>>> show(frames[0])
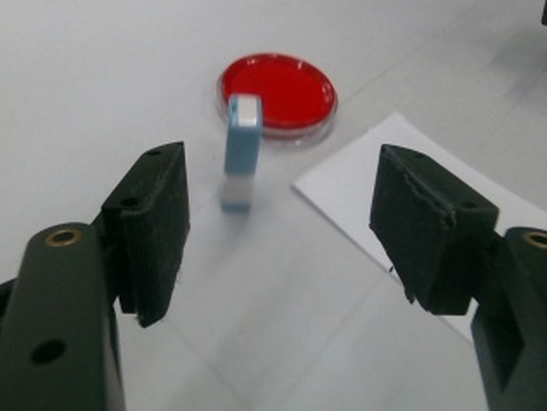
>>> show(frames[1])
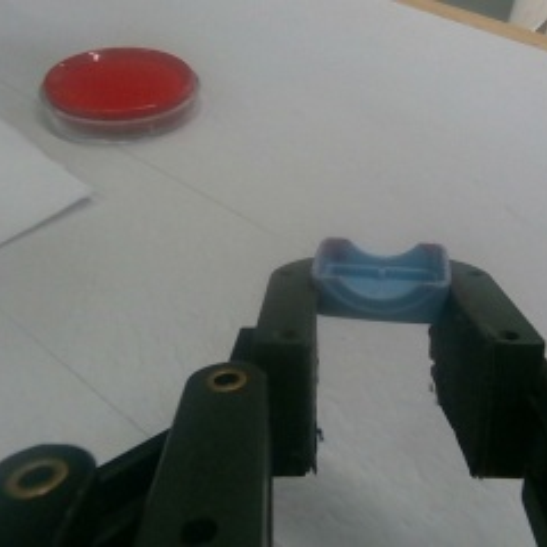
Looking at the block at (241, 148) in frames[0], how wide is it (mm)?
About 14 millimeters.
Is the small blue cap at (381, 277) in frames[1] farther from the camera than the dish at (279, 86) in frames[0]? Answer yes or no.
No.
